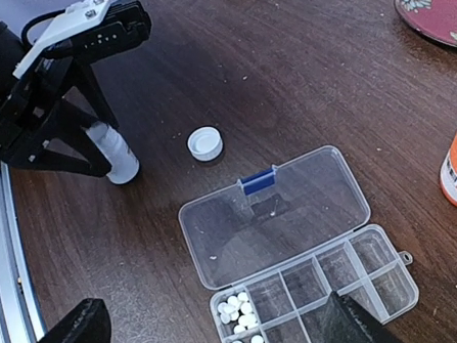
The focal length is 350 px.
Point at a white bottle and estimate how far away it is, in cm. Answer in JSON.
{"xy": [104, 135], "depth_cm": 28.2}
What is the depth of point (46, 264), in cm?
27.6
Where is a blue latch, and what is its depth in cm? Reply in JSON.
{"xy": [259, 181], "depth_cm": 25.2}
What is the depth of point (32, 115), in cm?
21.7
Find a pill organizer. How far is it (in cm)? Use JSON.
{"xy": [283, 238], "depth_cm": 24.4}
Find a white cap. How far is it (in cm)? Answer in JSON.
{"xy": [203, 142], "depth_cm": 31.3}
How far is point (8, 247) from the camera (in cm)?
29.8
